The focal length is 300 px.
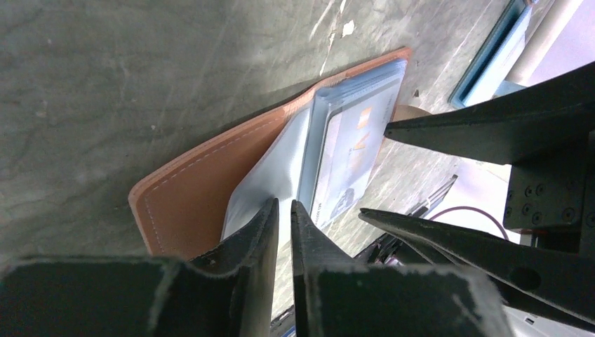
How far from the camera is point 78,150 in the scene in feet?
0.244

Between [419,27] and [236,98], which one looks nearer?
[236,98]

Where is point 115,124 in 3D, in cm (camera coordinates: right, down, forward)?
(-4.7, -1.2, 7.7)

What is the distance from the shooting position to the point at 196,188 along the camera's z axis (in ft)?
0.344

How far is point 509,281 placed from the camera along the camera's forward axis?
0.363 feet

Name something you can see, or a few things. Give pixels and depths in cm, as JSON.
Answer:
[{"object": "reddish-brown cover", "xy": [182, 203], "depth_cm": 10.4}, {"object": "pale pocket page", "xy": [266, 172], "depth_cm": 12.9}]

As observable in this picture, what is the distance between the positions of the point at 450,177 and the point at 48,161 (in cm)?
69.4

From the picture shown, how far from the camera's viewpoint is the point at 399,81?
0.163m

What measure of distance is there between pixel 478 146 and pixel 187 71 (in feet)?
0.495

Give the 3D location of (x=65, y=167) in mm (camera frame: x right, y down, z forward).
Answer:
(-57, -1, 74)

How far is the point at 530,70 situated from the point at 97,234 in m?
0.512

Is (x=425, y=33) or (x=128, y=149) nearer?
(x=128, y=149)

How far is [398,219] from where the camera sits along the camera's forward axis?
15.0 centimetres

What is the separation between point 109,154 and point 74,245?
0.103 feet

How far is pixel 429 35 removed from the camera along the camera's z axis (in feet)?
0.590

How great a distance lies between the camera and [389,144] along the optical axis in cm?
23.7

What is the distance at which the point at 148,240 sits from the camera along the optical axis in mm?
101

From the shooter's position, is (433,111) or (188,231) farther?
(433,111)
